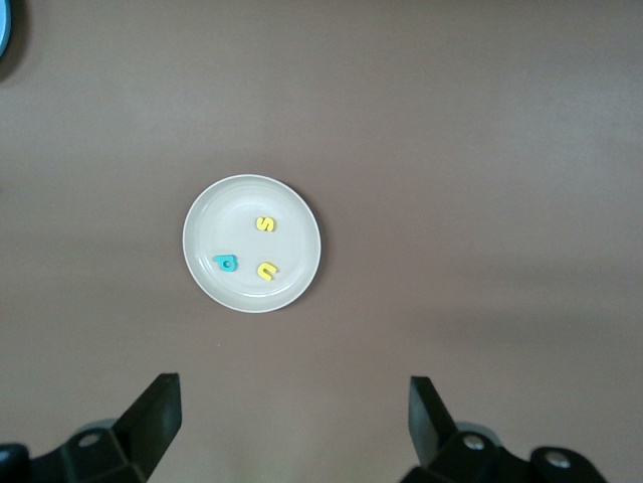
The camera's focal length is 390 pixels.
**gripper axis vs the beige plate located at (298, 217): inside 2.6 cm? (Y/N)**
N.

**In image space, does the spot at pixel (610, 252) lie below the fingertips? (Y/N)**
N.

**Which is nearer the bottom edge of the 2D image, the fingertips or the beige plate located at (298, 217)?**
The fingertips.

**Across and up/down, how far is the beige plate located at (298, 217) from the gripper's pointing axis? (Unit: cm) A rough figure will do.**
Left by 2 cm and up by 5 cm.

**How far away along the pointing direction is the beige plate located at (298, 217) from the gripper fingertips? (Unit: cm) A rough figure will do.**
39 cm.

